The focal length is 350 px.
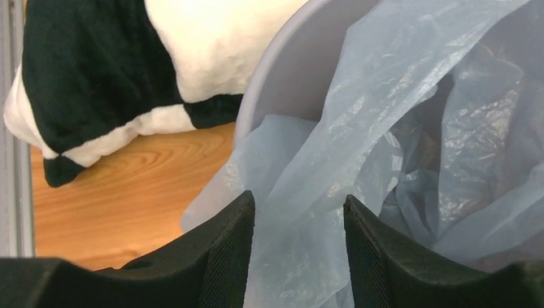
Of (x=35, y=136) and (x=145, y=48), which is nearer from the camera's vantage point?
(x=145, y=48)

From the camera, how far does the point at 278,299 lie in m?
0.146

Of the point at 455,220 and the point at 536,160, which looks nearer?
the point at 536,160

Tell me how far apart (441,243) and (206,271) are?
0.244 m

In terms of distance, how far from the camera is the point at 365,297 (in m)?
0.083

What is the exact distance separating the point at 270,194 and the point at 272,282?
1.45 inches

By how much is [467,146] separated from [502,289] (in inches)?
9.52

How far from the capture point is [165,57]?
32.6 cm

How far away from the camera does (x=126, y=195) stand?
447 millimetres

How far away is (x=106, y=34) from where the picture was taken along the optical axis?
31.5cm

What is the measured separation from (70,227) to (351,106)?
1.370ft

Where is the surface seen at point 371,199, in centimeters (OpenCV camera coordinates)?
(5.1, 2.3, 17.7)

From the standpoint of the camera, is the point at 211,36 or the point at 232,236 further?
the point at 211,36

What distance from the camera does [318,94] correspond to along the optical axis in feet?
0.801

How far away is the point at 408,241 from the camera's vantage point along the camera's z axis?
8.9 centimetres

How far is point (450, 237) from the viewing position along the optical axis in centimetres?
25.4

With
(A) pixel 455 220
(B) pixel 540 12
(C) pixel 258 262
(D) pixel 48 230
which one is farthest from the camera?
(D) pixel 48 230

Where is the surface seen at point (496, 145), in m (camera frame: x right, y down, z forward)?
(0.157, -0.006, 0.232)

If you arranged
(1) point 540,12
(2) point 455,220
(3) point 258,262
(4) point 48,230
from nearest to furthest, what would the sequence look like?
1. (3) point 258,262
2. (1) point 540,12
3. (2) point 455,220
4. (4) point 48,230

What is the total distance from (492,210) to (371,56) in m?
0.145

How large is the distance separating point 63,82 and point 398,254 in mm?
345

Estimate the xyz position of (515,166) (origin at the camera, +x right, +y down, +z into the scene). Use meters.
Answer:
(0.163, 0.008, 0.221)

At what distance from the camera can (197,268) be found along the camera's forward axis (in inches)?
2.75
